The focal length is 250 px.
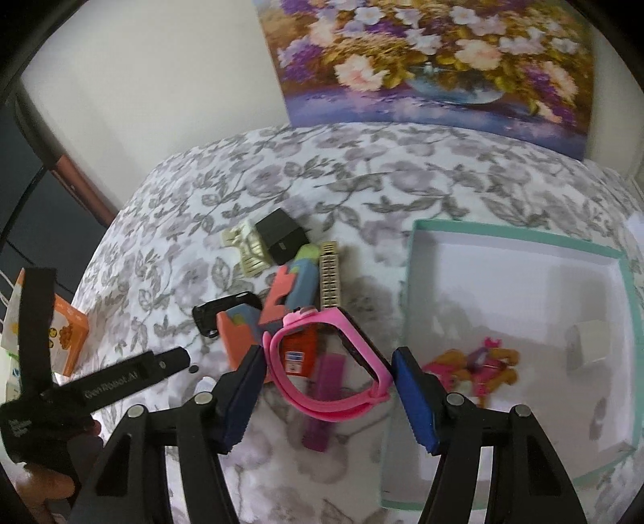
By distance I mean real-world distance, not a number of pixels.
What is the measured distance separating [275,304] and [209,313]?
73 mm

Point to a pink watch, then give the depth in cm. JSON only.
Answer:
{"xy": [334, 411], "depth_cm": 11.0}

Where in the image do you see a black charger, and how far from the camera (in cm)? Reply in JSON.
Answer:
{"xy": [282, 238], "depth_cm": 23.8}

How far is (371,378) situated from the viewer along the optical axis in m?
0.185

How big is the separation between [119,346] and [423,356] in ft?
1.304

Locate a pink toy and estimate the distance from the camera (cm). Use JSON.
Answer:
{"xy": [479, 363], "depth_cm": 14.1}

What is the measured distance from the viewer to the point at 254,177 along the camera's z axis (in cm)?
36.0

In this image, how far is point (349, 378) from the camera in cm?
18.9

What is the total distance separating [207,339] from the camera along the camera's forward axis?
9.31 inches

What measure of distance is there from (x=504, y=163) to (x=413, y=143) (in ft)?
0.475

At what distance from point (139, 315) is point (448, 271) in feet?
1.291

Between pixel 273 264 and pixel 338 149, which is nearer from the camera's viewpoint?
pixel 273 264

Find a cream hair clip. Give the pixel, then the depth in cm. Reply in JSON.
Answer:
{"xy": [250, 250], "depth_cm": 24.1}

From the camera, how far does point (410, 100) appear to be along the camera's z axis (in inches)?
12.40

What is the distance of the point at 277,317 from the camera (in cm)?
18.5

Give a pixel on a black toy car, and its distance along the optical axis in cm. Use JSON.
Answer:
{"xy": [226, 310], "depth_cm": 20.2}

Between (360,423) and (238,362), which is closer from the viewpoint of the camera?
(360,423)

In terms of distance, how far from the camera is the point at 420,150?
0.301 m

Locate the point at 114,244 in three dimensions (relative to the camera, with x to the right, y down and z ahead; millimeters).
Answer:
(-495, -91, 415)

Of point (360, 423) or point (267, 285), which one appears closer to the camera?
point (360, 423)

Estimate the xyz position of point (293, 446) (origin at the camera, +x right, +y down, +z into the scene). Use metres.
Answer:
(-0.027, 0.133, 0.170)

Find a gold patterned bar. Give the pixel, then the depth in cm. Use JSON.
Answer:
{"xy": [331, 278], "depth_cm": 21.5}

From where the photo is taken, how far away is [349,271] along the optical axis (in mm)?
236
